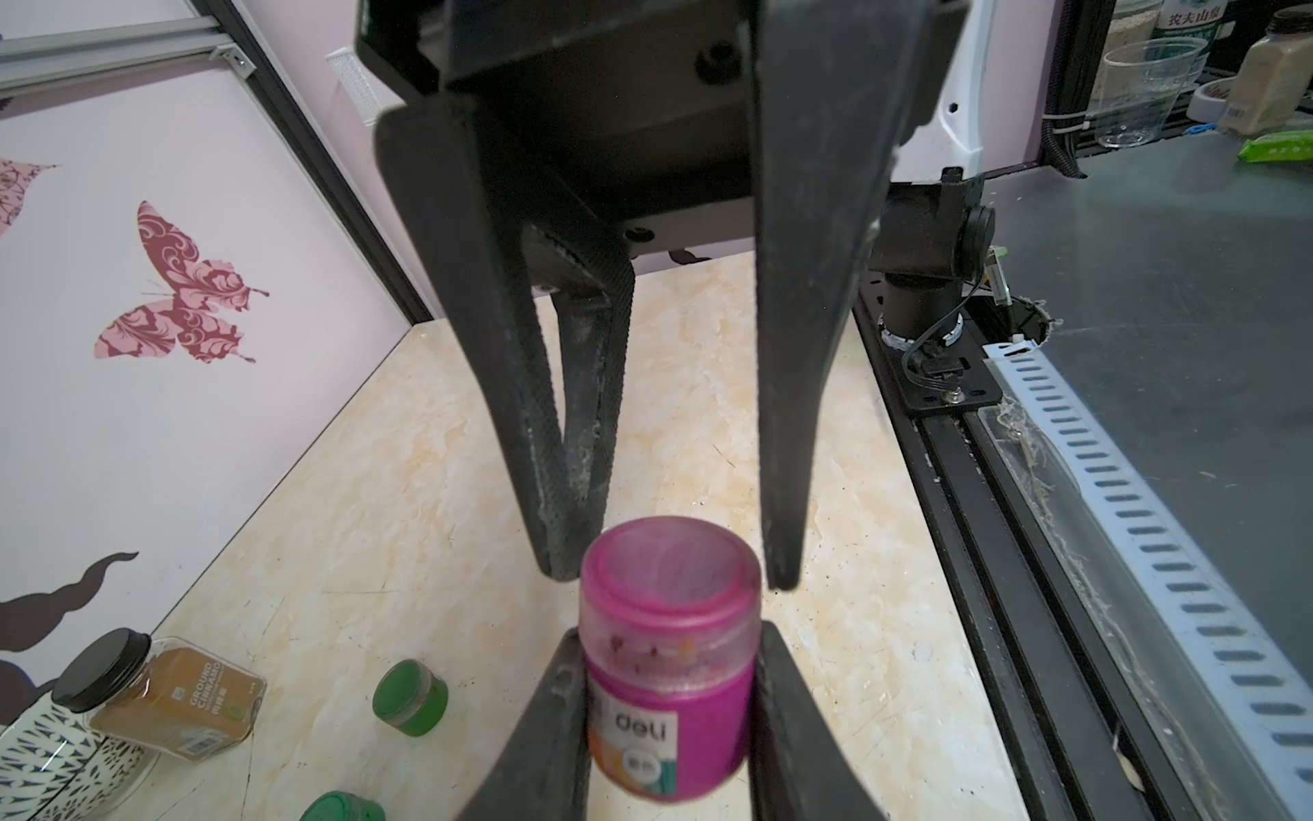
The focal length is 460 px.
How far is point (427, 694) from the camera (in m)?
0.299
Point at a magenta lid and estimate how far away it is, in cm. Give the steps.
Position in the image: (672, 574)
Edge pixels: (580, 601), (759, 606)
Apparent size = sqrt((759 - 580)^2 + (606 - 601)^2) = 179 px
Real size: about 3.0 cm
Distance from the camera = focal length * real size / apparent size = 460 * 3.0 / 179 = 7.7 cm
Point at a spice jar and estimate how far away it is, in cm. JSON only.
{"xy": [157, 694], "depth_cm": 29.7}
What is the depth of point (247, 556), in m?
0.490
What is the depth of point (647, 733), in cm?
7.5
